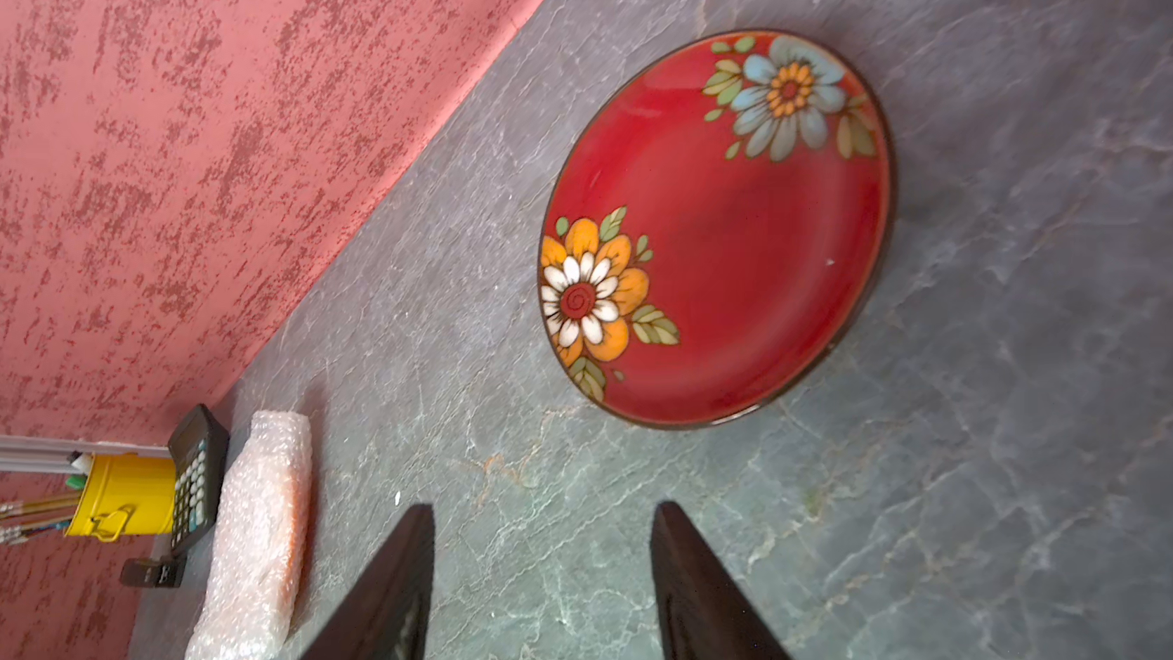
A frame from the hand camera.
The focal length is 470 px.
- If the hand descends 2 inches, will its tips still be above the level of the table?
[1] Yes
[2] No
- 1
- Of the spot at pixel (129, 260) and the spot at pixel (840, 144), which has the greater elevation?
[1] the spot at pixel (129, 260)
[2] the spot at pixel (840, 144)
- 1
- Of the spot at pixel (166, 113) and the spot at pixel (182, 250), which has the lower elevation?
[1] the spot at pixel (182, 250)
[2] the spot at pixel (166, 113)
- 1
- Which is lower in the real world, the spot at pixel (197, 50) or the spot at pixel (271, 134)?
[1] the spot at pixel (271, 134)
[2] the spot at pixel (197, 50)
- 1
